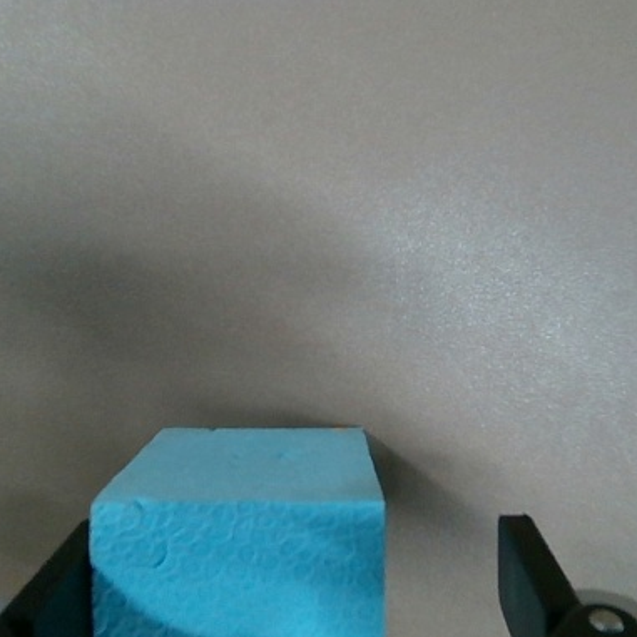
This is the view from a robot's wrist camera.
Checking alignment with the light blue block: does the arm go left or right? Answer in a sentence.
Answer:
The side of the gripper that the light blue block is on is the left.
